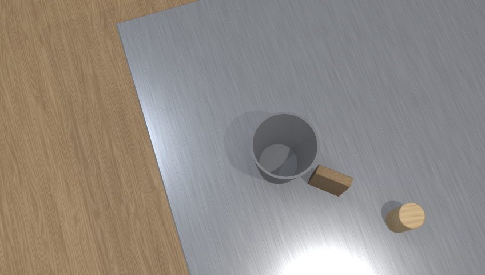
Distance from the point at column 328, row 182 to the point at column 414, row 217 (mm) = 110
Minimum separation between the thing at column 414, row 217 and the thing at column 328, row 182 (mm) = 66
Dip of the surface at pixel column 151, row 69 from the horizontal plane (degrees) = 0
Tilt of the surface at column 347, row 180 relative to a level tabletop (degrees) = 0
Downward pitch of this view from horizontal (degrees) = 74
